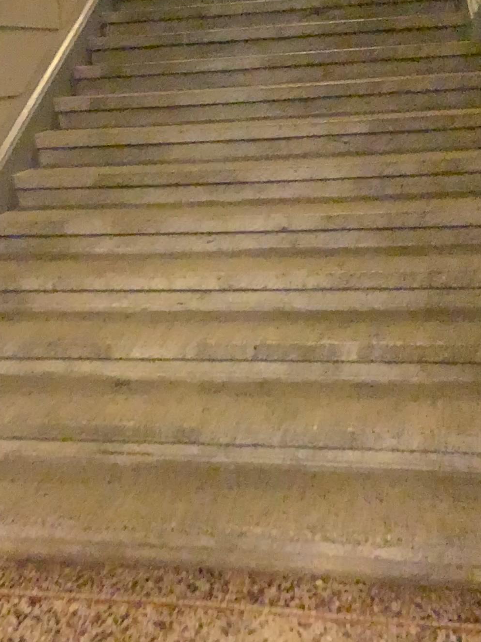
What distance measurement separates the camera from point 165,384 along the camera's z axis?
8.64 ft

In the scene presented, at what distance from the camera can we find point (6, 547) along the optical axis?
2213 mm

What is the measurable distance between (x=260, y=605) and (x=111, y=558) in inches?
17.6

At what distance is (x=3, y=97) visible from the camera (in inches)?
143

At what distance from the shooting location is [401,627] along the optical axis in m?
1.97

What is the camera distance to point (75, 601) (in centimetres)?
210

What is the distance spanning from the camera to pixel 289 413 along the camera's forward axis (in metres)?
2.45

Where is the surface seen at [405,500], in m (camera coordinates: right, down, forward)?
(0.47, 0.52, 2.23)

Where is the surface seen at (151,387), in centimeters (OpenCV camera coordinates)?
(-31, 23, 264)

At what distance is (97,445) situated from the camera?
2.52 metres

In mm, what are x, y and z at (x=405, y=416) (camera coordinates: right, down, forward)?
(507, 296, 2385)

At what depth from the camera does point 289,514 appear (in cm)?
219

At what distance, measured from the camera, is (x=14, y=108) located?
147 inches
